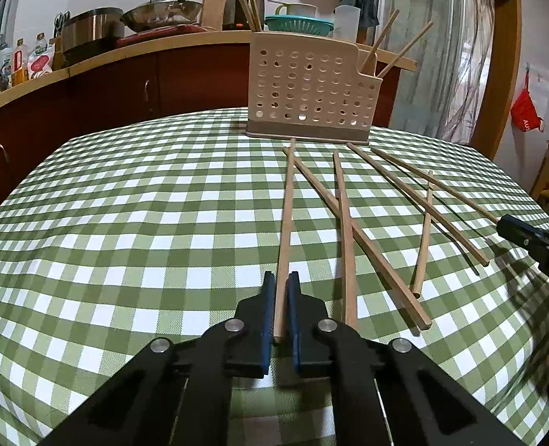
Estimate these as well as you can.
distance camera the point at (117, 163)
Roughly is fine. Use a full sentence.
The point at (117, 163) appears at a camera distance of 240 mm.
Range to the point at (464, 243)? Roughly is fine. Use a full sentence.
From where the picture was taken, the point at (464, 243) is about 156 mm away.
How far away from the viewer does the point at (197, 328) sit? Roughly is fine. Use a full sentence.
The picture puts the point at (197, 328) at a depth of 107 mm.
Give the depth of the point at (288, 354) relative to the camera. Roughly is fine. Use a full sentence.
The camera is separated from the point at (288, 354) by 100 mm.
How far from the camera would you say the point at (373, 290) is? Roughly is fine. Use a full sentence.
The estimated depth of the point at (373, 290) from the camera is 130 mm.
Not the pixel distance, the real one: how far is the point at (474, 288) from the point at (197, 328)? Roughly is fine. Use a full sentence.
Taking depth into account, the point at (474, 288) and the point at (197, 328) are 189 mm apart.
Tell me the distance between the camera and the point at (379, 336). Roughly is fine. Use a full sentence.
The depth of the point at (379, 336) is 107 mm.
